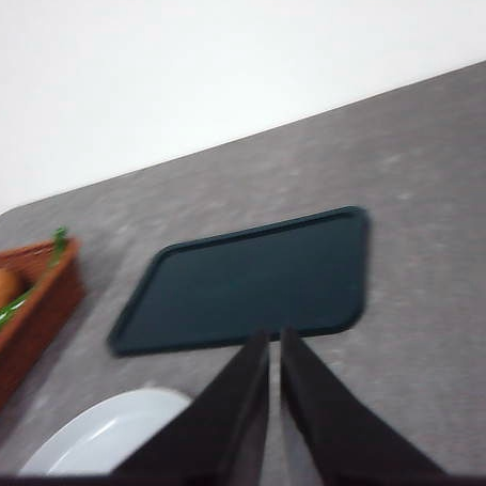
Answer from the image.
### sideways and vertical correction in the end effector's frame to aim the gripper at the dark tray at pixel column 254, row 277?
left 0.7 in, then down 5.7 in

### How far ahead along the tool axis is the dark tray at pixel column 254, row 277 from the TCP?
12.7 in

